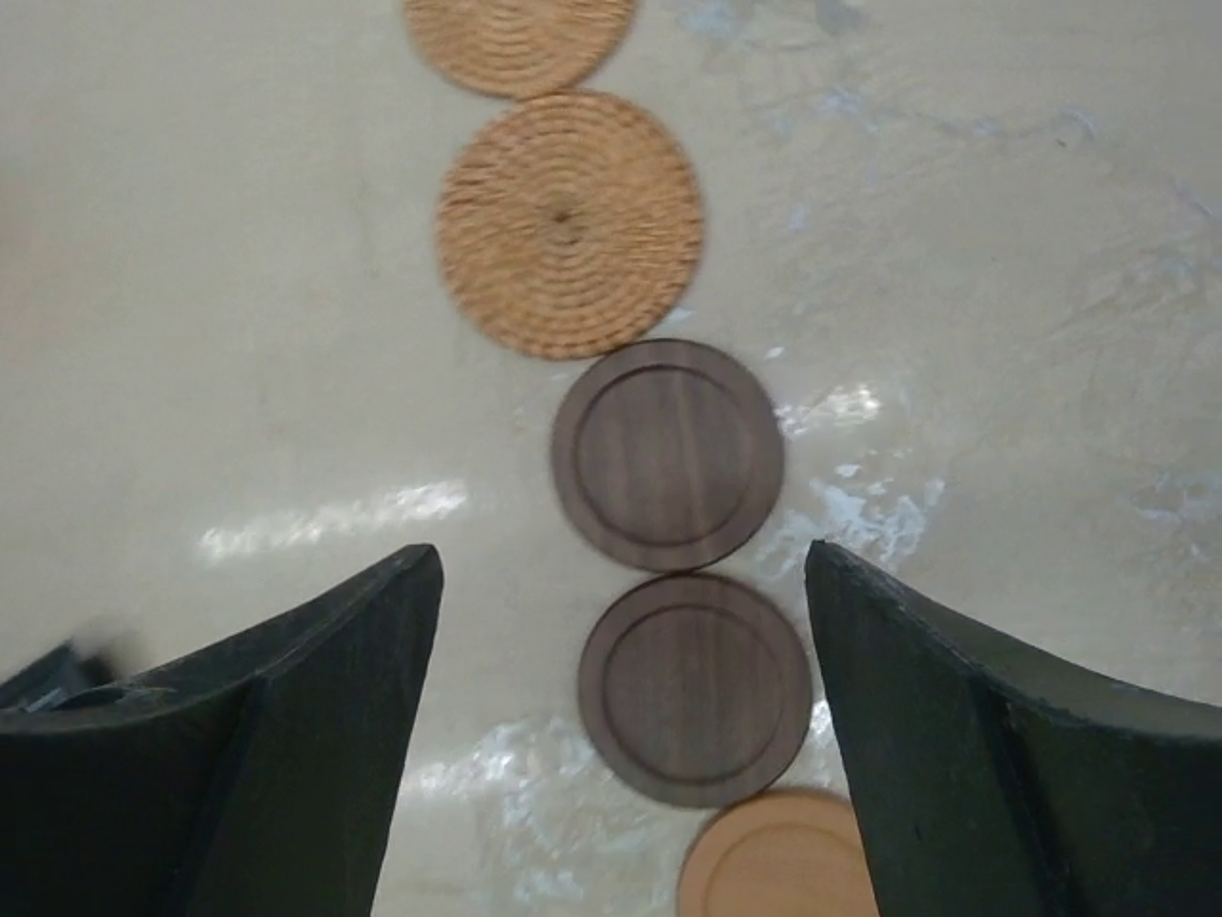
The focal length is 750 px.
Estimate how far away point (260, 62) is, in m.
0.322
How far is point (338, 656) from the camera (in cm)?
10.0
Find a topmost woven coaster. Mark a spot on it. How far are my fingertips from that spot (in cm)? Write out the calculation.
Where the fingertips would meet: at (619, 560), depth ≈ 14.9 cm
Topmost woven coaster: at (520, 48), depth ≈ 30.3 cm
Ahead = object depth - fingertip depth = 30.3 - 14.9 = 15.4 cm
Right of the fingertips ≈ -4.2 cm
Down from the fingertips ≈ -18.9 cm
Total distance = √(ahead² + right² + down²) = √(15.4² + (-4.2)² + (-18.9)²) = 24.7 cm
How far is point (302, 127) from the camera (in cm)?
31.9
